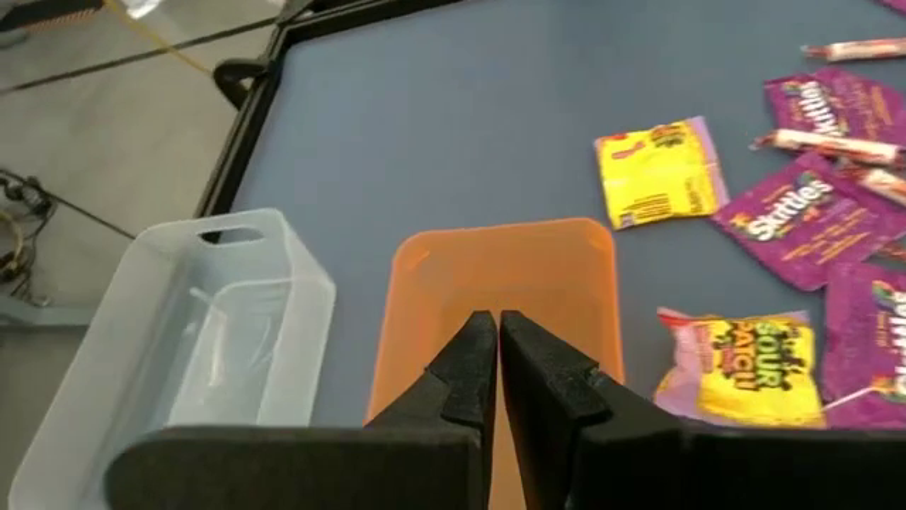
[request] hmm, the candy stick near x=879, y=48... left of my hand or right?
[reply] In this image, the candy stick near x=879, y=48 sits on the gripper's right.
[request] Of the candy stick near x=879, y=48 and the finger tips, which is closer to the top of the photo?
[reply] The candy stick near x=879, y=48 is nearer the top of the photo than the finger tips.
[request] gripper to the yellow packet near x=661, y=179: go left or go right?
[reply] Aligning the TCP with the yellow packet near x=661, y=179 requires a shift to the right.
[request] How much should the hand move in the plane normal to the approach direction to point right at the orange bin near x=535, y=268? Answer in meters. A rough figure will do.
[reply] To center the orange bin near x=535, y=268 on the tool axis, the gripper moves 0.04 meters right and 0.05 meters down.
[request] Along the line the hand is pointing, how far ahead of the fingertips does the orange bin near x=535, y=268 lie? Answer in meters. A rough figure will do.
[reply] Only counting the approach direction, the orange bin near x=535, y=268 is forward of the fingertip plane by 0.17 meters.
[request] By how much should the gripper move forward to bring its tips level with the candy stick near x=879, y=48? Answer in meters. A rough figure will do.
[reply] Along the tool axis, the candy stick near x=879, y=48 sits beyond the tool tip by 0.25 meters.
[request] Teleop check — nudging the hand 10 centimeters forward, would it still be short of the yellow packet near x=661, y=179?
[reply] yes
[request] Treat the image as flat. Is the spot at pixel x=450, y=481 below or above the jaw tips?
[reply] The spot at pixel x=450, y=481 appears below the jaw tips in the image.
